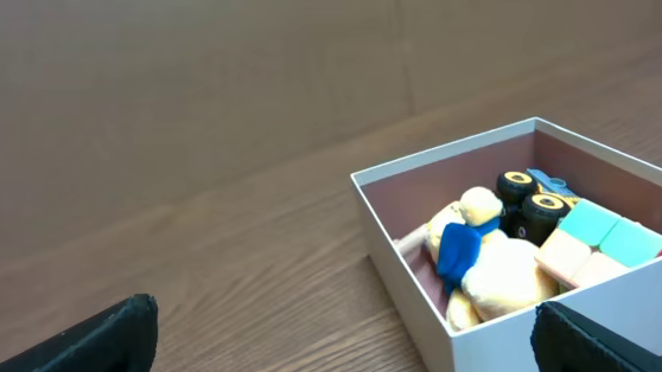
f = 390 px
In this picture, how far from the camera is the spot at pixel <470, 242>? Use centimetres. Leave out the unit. 27.6
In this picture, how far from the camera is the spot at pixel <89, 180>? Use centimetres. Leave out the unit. 54.8
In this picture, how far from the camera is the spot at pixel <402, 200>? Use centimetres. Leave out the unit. 36.2
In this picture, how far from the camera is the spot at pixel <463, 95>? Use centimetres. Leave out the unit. 70.6
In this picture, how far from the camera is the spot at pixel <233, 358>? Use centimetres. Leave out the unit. 31.5
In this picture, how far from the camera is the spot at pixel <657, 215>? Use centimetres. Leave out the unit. 25.9
